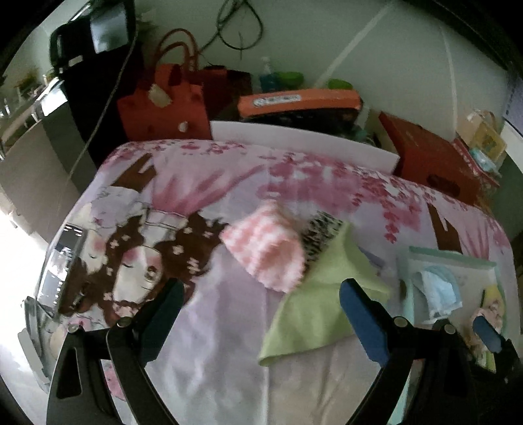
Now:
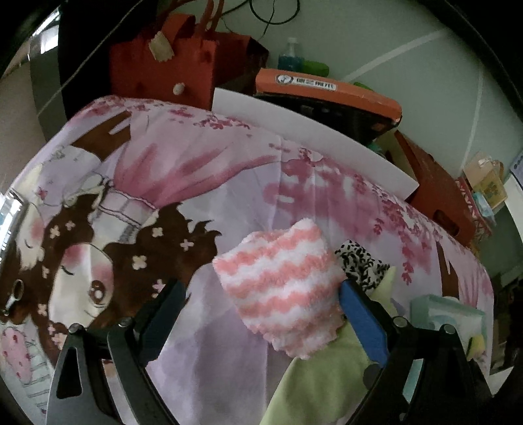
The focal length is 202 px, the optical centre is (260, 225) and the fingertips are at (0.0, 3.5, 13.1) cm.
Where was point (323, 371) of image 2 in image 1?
[307, 309]
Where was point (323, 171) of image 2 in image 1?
[305, 166]
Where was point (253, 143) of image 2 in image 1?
[247, 158]
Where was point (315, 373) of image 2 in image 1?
[301, 310]
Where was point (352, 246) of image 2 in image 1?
[320, 214]
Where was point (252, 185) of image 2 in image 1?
[248, 189]
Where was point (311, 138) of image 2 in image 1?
[293, 142]
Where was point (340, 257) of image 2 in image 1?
[309, 223]
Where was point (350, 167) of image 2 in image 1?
[332, 157]
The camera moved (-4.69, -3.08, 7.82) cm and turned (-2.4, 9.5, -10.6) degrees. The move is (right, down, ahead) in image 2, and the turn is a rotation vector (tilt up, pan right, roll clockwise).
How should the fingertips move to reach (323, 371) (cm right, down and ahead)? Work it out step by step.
Same point in image 1: (307, 309)
Lens distortion: too large to triangulate
Estimated depth ≈ 11.3 cm
Right of the camera ≈ 4.6 cm
Down from the camera ≈ 10.7 cm
From the fingertips = (right, down, depth) - fingertips = (4.6, 10.7, 11.3) - (0.0, 3.5, 13.1) = (4.6, 7.2, -1.8) cm
Between the fingers? no
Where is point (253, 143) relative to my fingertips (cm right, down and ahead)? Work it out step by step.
Same point in image 1: (247, 158)
Lens distortion: small
Without the rotation = (247, 158) rotated by (2.4, -9.5, 10.6) degrees = (226, 143)
Parallax in x = 226 - 253 = -27 px
Pixels from centre = 226 - 260 = -34 px
Depth = (focal length * move right - pixels from centre * move ahead) / parallax = (202 * (-4.69) - (-34) * 7.82) / (-27) = (-947.38 - (-265.88)) / (-27) = -681.5 / (-27) = 25.2 cm
Right of the camera ≈ -0.9 cm
Down from the camera ≈ -10.9 cm
From the fingertips = (right, down, depth) - fingertips = (-0.9, -10.9, 25.2) - (0.0, 3.5, 13.1) = (-0.9, -14.4, 12.1) cm
Between the fingers? no
